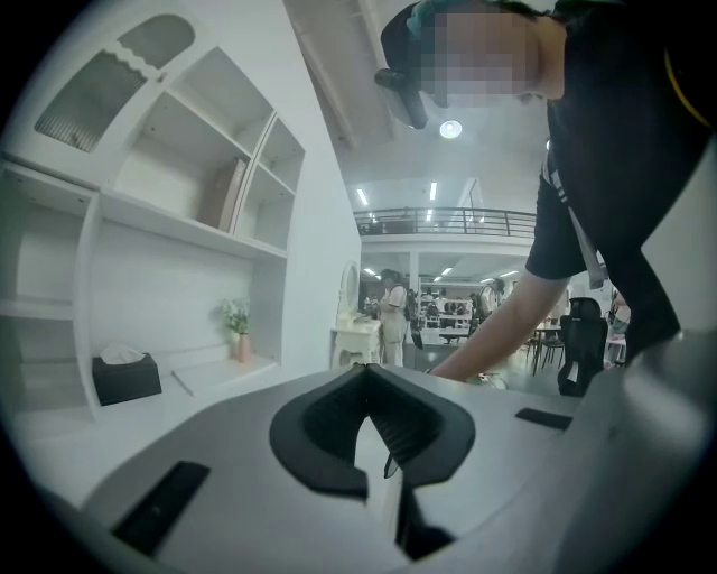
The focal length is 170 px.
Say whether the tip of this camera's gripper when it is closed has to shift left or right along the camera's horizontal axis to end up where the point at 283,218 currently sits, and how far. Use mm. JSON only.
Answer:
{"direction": "left", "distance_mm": 397}

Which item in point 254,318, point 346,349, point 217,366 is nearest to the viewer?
point 217,366

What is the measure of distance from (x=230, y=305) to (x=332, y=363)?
1578 mm

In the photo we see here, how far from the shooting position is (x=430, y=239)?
469.7cm

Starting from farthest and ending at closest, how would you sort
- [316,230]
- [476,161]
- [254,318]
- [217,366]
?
1. [476,161]
2. [316,230]
3. [254,318]
4. [217,366]

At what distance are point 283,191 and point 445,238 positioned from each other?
4.835 metres

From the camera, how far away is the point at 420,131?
4.056 m

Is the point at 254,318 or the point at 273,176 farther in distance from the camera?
the point at 254,318

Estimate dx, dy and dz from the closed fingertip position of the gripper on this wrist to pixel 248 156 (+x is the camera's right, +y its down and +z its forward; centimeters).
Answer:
(-43.1, -52.4, 36.3)

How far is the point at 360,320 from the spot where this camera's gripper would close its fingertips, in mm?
2378

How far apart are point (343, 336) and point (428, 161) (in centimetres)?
567.8

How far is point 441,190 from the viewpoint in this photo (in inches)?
192.43

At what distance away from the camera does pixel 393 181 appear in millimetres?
5167

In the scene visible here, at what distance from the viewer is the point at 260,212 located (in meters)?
0.838

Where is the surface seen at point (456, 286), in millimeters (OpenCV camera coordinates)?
(3041, 136, 4998)

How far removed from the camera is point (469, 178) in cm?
439.6

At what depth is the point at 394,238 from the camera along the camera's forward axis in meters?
5.029

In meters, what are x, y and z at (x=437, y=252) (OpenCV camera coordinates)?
(2.206, -0.857, 4.633)

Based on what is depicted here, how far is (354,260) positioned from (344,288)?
0.776m

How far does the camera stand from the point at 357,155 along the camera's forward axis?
4959mm

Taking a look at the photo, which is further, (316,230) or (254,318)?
(316,230)

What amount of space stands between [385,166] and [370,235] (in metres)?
2.424

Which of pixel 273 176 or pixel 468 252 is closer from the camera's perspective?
pixel 273 176

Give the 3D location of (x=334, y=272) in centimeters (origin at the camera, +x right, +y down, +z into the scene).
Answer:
(-31.9, -10.9, 196.4)

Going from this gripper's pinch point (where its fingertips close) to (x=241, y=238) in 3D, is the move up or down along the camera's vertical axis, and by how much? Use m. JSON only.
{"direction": "up", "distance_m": 0.206}

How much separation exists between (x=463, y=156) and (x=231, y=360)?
672.2cm

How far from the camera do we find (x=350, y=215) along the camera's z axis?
2.561 meters
